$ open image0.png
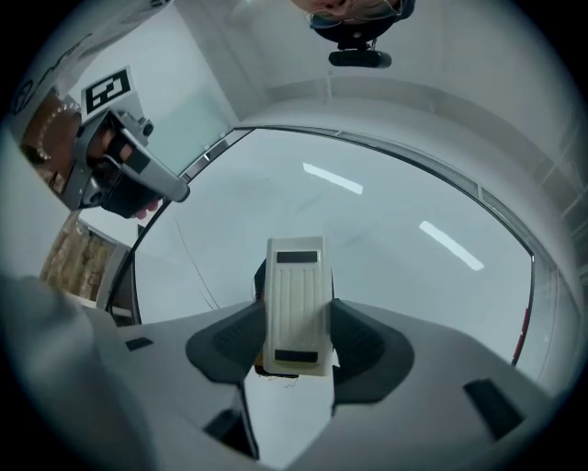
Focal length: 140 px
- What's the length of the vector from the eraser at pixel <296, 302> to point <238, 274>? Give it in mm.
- 199 mm
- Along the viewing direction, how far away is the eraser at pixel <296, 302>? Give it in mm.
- 94 mm
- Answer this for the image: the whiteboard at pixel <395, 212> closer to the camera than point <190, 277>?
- yep
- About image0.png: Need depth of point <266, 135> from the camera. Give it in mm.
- 465 mm
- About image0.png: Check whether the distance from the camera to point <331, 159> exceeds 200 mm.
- yep
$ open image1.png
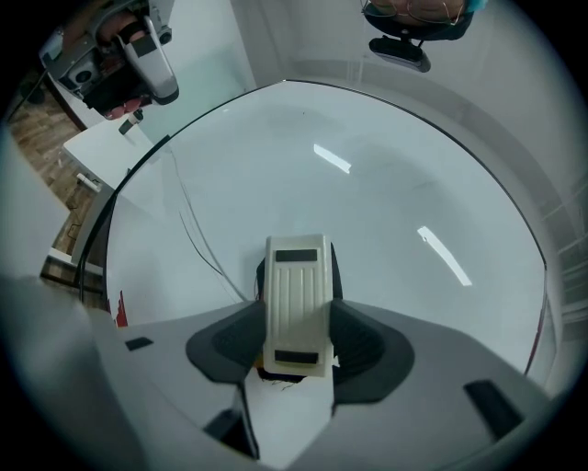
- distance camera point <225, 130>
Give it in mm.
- 269 mm
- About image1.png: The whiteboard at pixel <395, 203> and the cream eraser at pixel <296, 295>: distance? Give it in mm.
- 151 mm
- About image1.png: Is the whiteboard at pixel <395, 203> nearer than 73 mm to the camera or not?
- nope
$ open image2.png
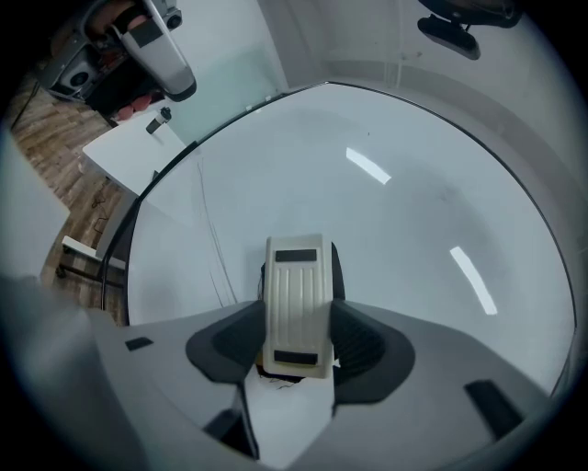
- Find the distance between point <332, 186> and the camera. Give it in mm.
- 157 mm
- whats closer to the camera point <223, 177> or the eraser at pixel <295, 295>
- the eraser at pixel <295, 295>
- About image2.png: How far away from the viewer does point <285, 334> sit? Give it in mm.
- 85 mm
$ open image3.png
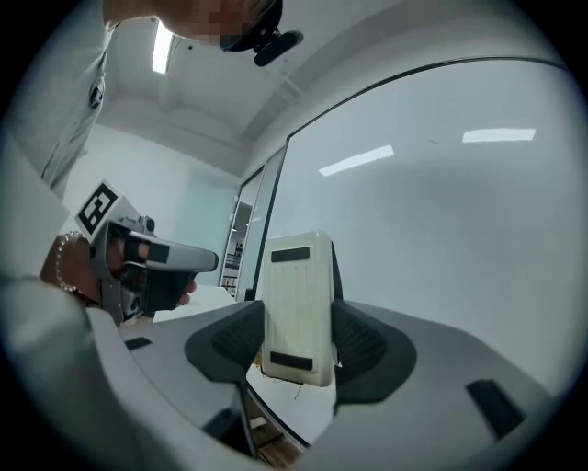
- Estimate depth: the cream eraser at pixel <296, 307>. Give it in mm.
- 89 mm
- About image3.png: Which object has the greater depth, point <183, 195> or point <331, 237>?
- point <183, 195>
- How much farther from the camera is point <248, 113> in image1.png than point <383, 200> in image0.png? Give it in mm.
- 49 mm
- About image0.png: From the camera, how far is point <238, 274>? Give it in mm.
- 254 mm
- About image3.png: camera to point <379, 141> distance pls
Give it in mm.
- 203 mm
